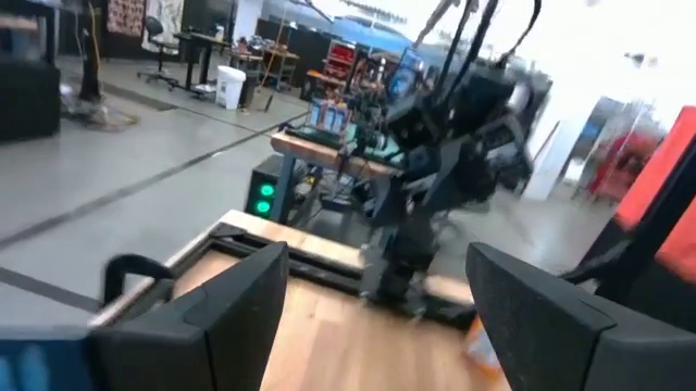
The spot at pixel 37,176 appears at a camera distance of 2.2 m.
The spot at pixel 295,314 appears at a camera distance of 0.6 m.
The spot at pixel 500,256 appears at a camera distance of 0.1 m.
